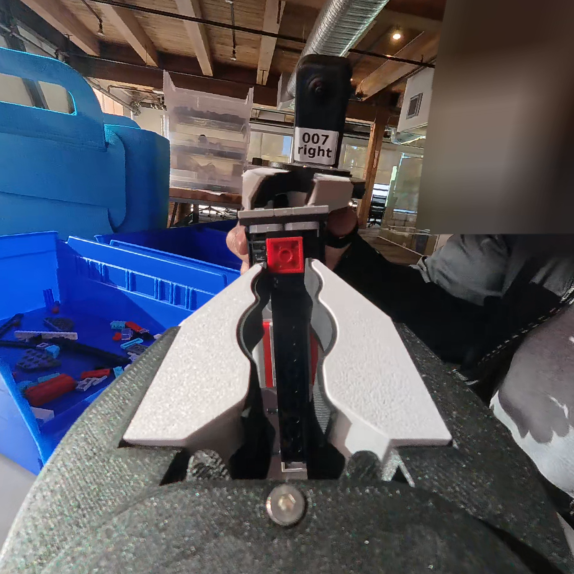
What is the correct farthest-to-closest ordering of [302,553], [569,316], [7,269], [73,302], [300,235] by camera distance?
[73,302]
[7,269]
[569,316]
[300,235]
[302,553]

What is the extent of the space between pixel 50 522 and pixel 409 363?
8.0cm

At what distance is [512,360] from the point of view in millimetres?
323

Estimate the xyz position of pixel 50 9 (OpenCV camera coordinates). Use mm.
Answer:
(-3715, -4342, 4952)

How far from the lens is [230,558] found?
0.142 ft

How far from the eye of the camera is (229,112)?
1.610 m

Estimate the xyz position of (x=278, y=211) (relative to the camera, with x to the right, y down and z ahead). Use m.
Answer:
(-0.004, -0.033, 0.139)

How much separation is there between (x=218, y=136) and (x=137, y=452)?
71.14 inches

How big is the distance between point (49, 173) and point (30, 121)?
68 mm

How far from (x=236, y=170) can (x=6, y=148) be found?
1.256 meters

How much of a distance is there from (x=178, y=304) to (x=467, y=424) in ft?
1.148

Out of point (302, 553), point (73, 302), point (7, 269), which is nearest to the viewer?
point (302, 553)

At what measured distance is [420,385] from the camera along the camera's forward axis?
2.95 inches

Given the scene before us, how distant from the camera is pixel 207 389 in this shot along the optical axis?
74 millimetres

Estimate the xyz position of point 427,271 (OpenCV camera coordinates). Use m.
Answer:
(0.196, -0.021, 0.434)

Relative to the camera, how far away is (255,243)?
14.5 cm

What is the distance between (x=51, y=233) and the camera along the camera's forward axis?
0.421 meters

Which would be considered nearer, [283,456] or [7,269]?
[283,456]

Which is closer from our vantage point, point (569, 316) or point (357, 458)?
point (357, 458)

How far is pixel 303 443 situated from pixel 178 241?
51.7cm

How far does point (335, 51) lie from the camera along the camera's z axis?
3576mm

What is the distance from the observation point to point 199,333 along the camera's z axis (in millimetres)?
91
